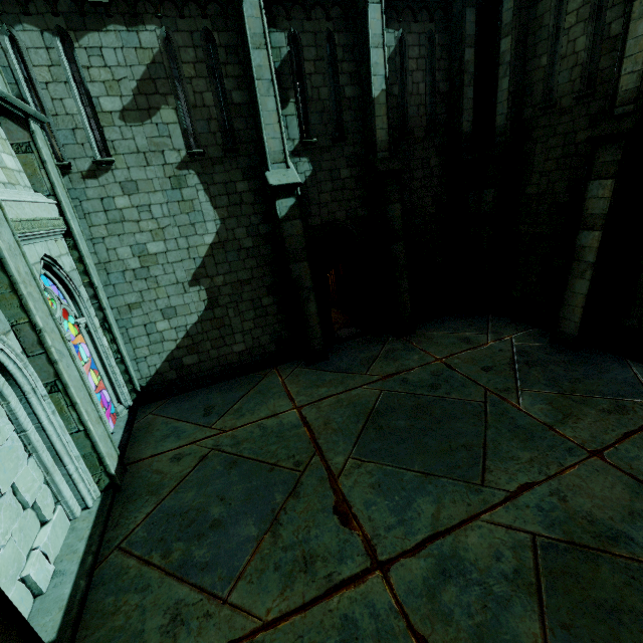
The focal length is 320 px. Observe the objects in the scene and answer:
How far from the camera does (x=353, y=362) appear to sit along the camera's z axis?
9.70 meters

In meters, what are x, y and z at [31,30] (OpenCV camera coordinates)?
(-5.96, -5.98, 6.61)

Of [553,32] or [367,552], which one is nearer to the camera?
[367,552]

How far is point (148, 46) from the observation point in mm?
7309

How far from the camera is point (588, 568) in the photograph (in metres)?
4.07

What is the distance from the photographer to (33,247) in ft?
19.5

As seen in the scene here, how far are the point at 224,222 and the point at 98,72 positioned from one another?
157 inches

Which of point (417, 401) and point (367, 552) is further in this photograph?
point (417, 401)

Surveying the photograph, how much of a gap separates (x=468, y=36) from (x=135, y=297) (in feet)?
39.4

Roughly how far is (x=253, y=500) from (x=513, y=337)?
863 cm

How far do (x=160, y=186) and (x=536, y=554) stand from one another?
10318 millimetres

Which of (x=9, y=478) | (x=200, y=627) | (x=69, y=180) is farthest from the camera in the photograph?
(x=69, y=180)

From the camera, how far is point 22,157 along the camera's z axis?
6.70 metres

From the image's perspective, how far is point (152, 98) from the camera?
762 centimetres

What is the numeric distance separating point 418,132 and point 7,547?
12.9m

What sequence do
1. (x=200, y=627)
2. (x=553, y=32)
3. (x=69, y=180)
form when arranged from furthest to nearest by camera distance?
(x=553, y=32) > (x=69, y=180) > (x=200, y=627)

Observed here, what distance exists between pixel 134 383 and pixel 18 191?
5.01 metres

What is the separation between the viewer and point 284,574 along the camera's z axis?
4.48 metres

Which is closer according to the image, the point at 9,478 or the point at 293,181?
the point at 9,478

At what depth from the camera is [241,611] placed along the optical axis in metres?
4.14

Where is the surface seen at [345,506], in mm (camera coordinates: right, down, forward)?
(390, 3063, 5312)

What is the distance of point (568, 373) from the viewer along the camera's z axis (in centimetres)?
780

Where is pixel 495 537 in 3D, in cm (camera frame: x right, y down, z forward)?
(247, 306, 456)
